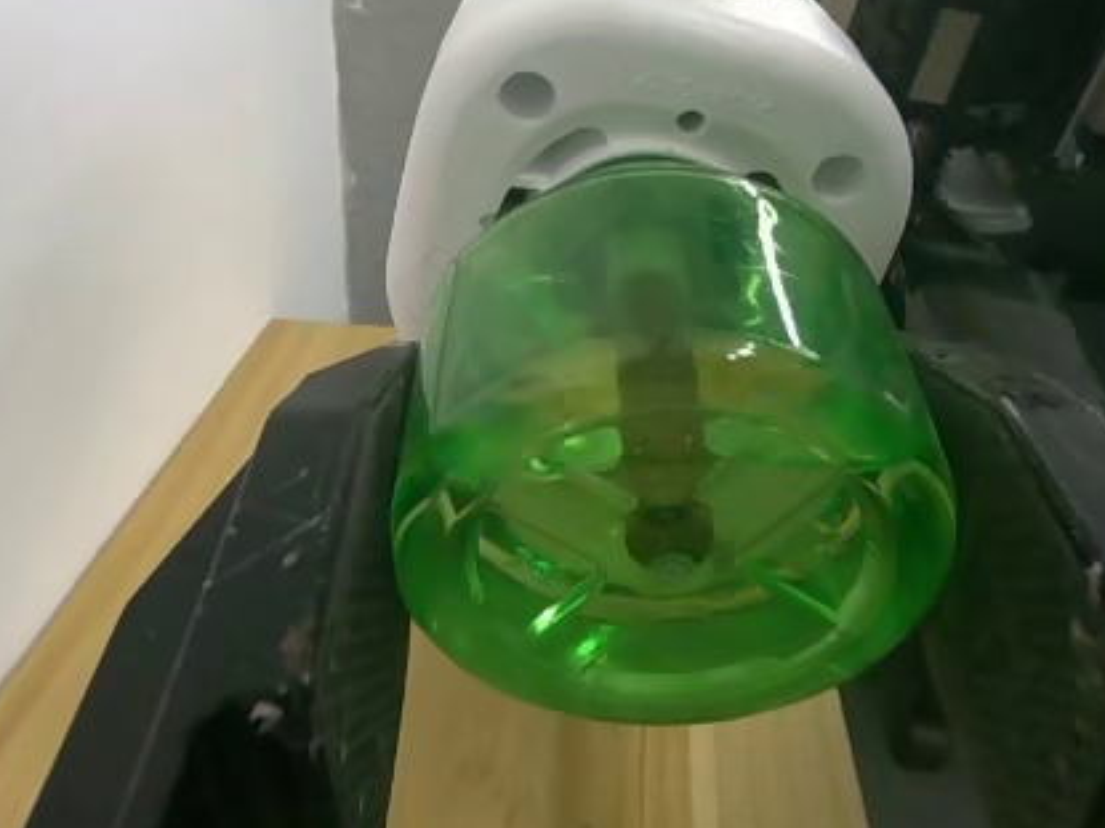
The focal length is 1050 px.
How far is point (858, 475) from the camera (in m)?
0.075
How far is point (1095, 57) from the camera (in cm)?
17.5
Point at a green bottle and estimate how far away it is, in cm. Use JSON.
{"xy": [674, 504], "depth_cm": 7.7}
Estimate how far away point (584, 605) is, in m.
0.081
